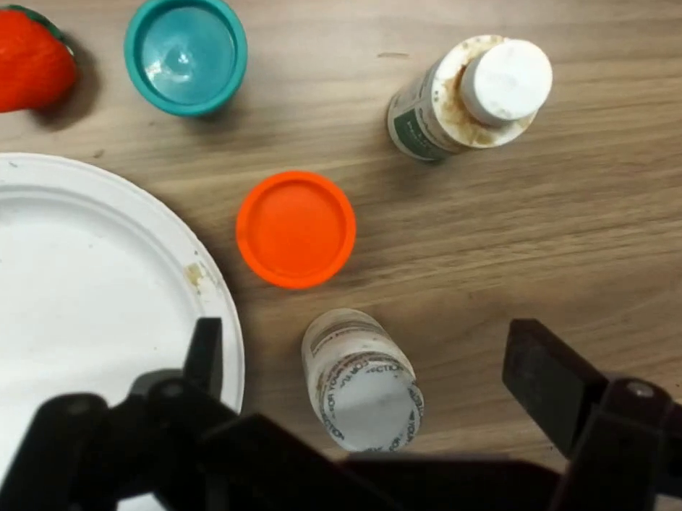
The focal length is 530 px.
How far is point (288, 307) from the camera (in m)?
0.286
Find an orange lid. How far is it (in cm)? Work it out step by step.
Location: (294, 228)
Endpoints: (236, 230), (355, 230)
Size in pixels = 355 − 236 = 119 px
Physical size ≈ 5.0 cm
Distance from the camera = focal length × physical size / size in pixels = 530 × 5.0 / 119 = 22.3 cm
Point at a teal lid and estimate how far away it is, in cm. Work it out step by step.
Location: (185, 35)
Endpoints: (125, 58), (246, 58)
Size in pixels = 246 − 125 = 121 px
Physical size ≈ 5.0 cm
Distance from the camera = focal length × physical size / size in pixels = 530 × 5.0 / 121 = 21.9 cm
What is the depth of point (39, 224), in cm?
27.8
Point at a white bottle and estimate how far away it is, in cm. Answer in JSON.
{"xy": [365, 394], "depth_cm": 20.3}
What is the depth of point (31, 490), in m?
0.086
